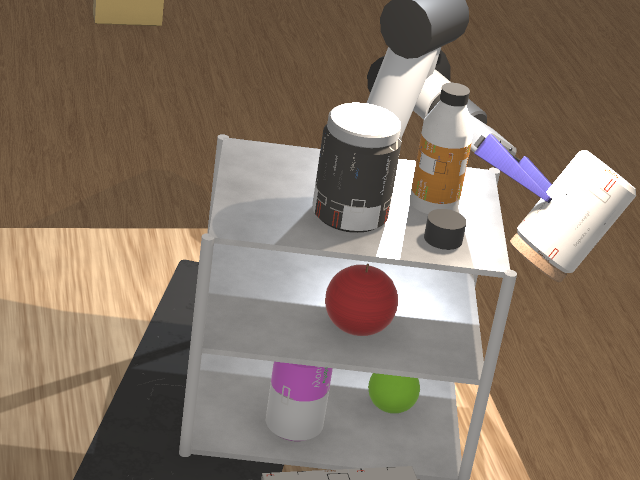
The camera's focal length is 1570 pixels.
Is the gap between the camera and the jar @ (x=357, y=167) smaller than 3.1 ft? no
Could you estimate how far the surface at (x=461, y=375) is from the camera? 5.6 ft
Find the depth of the bottle @ (x=443, y=152). 5.5 ft
If I'm looking through this camera, how far away is the surface at (x=230, y=242)? 5.3 ft
How much more depth does the surface at (x=83, y=11) have than the cylinder @ (x=445, y=229)? 8.7 ft
